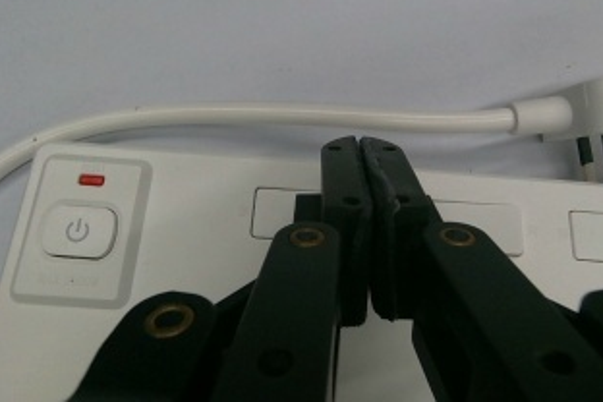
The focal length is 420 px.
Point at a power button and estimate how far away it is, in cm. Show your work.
Pixel: (80, 227)
Opposite edges: (43, 228), (114, 235)
Span in the image = √((114 - 43)² + (235 - 228)²) = 71 px
Real span ≈ 1.8 cm
Distance from the camera = focal length × real span / span in the image = 420 × 1.8 / 71 = 10.6 cm
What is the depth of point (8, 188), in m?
0.136
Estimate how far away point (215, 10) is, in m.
0.160
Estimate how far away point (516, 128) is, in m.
0.131
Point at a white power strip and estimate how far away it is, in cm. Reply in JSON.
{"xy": [171, 223], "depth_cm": 11.1}
